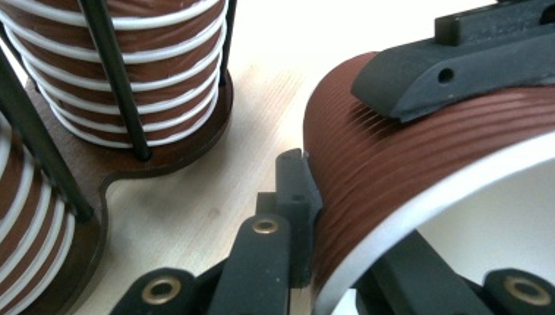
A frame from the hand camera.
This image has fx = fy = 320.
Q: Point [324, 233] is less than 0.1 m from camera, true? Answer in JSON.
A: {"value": true}
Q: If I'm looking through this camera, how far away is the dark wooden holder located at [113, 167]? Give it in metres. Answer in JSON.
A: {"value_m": 0.156}
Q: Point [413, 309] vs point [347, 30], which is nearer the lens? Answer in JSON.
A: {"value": "point [413, 309]"}
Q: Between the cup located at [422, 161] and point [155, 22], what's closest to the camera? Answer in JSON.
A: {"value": "cup located at [422, 161]"}
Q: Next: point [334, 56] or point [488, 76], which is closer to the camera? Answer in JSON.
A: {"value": "point [488, 76]"}
